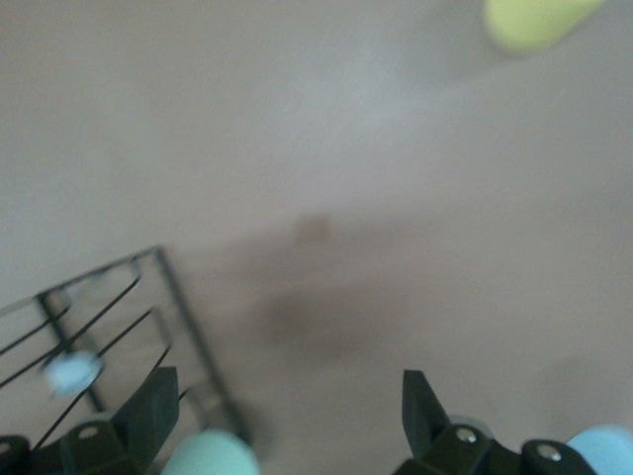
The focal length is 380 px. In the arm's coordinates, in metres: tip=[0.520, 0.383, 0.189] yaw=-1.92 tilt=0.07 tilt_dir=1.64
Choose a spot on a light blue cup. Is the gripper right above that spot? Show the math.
Light blue cup: at (603, 450)
Going straight down, the gripper lands at: (319, 273)
Offset right in the picture ≈ 0.260 m
Offset up in the picture ≈ -0.164 m
Picture right, in the arm's axes = (cos(yaw), sin(yaw)) = (cos(-1.92), sin(-1.92)) = (-0.342, -0.940)
Picture up, in the arm's axes = (-sin(yaw), cos(yaw)) = (0.940, -0.342)
Move = offset right * picture right + offset up * picture up = 0.260 * (-0.342, -0.940) + (-0.164) * (0.940, -0.342) = (-0.243, -0.188) m
Goal = tip + move = (0.520, 0.383) + (-0.243, -0.188) = (0.277, 0.195) m
Distance to move = sqrt((-0.243)^2 + (-0.188)^2) = 0.307 m
Lined up (within 0.02 m)? 0.307 >= 0.02, so no
